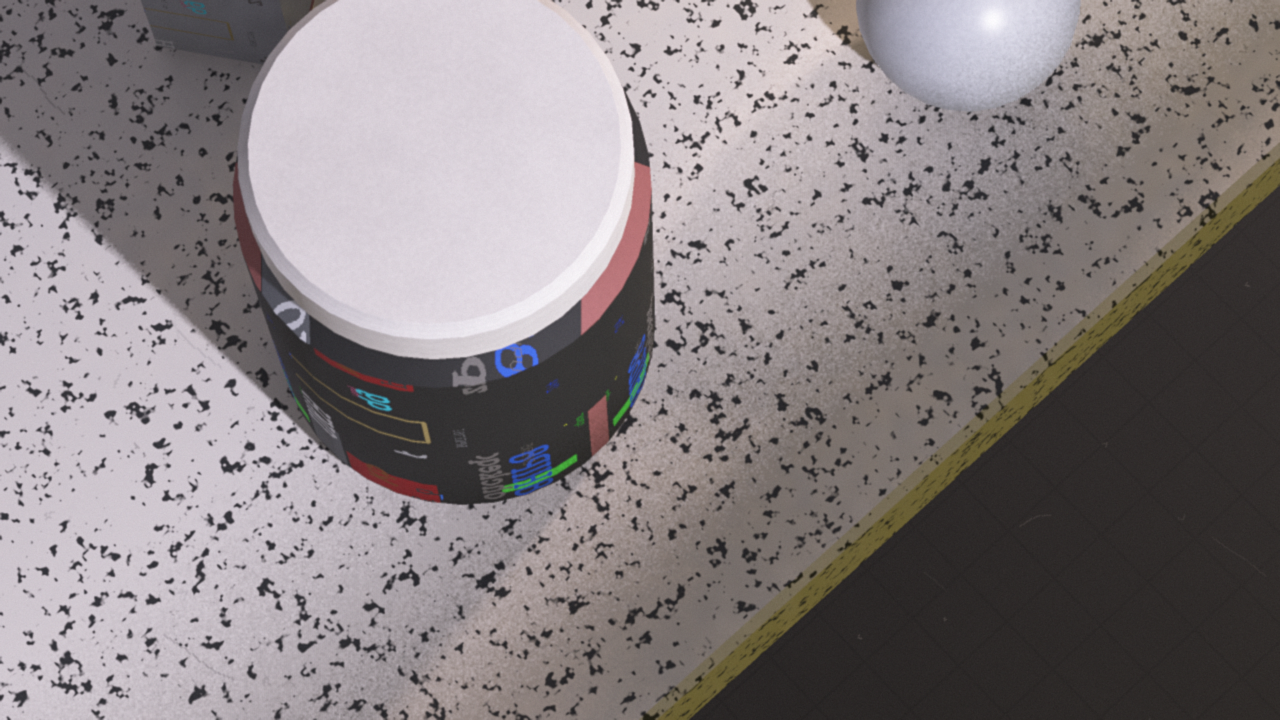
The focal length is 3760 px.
How far is point (x=590, y=139) to point (x=247, y=6)?
[A] 4.4 inches
[B] 2.7 inches
[A]
Say the depth of the jar near (x=450, y=240).
[A] 12.2 inches
[B] 24.4 inches
[B]
For this image, determine the depth of point (x=552, y=439).
[A] 45.7 inches
[B] 15.7 inches
[C] 26.8 inches
[D] 9.2 inches
[C]
Distance, point (x=637, y=245) to the jar near (x=450, y=240)?
[A] 1.4 inches
[B] 2.5 inches
[A]
From where this photo was taken, how far away is point (x=213, y=433)?
[A] 15.6 inches
[B] 28.2 inches
[C] 8.6 inches
[D] 4.8 inches
[B]
Tell me how far into the scene point (x=242, y=622) sits, measured from the camera.
[A] 44.8 inches
[B] 10.7 inches
[C] 27.8 inches
[D] 17.3 inches
[C]
